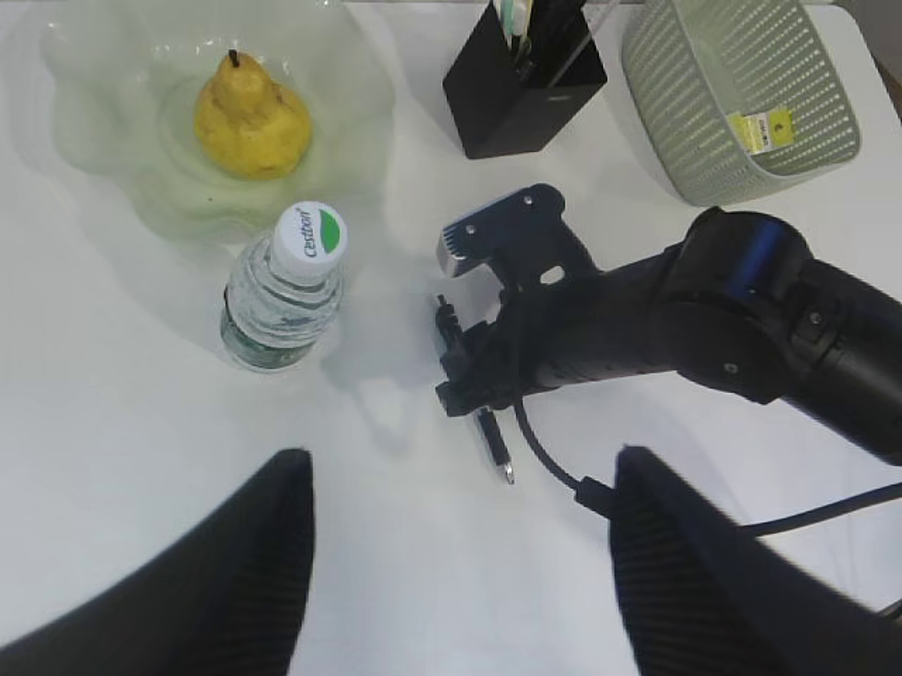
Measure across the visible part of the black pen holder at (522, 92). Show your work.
Actual span ≈ 9.8 cm
Edge pixels: (458, 57), (566, 120)
Span in pixels = √((566 - 458)² + (120 - 57)²) = 125 px
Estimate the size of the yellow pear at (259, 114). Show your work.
Actual span ≈ 6.7 cm
Edge pixels: (219, 165), (282, 85)
Span in pixels = √((282 - 219)² + (165 - 85)²) = 102 px
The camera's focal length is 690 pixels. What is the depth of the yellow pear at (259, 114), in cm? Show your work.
Distance = focal length × actual span / span in pixels = 690 × 6.7 / 102 = 45.3 cm
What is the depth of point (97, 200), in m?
0.453
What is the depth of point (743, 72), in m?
0.697
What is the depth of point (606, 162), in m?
0.625
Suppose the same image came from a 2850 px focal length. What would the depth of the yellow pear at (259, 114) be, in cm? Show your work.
Distance = focal length × actual span / span in pixels = 2850 × 6.7 / 102 = 187.2 cm
